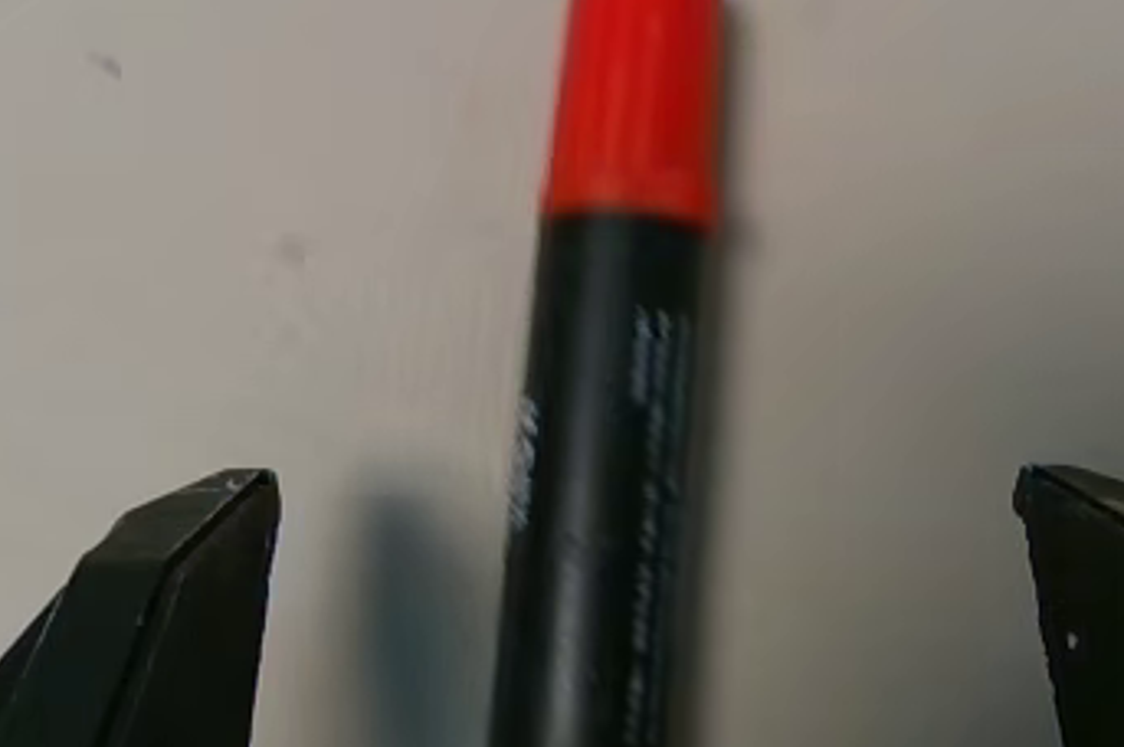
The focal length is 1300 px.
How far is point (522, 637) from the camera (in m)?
0.120
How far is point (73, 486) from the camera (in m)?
0.138
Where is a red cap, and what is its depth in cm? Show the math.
Location: (637, 129)
Edge pixels: (562, 71), (718, 84)
Apparent span = sqrt((718 - 562)^2 + (84 - 71)^2) = 157 px
Real span ≈ 1.6 cm
Depth = focal length * real span / apparent span = 1300 * 1.6 / 157 = 13.2 cm
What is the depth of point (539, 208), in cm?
13.9
